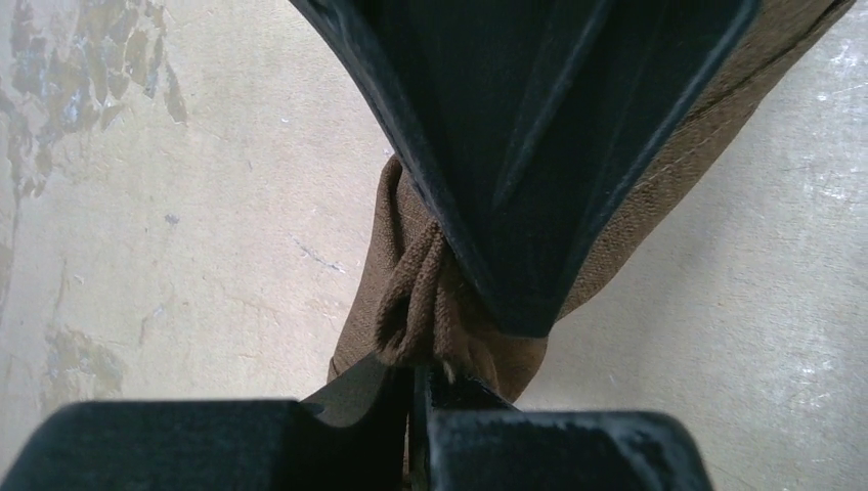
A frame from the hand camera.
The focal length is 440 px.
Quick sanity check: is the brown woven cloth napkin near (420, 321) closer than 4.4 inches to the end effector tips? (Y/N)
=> Y
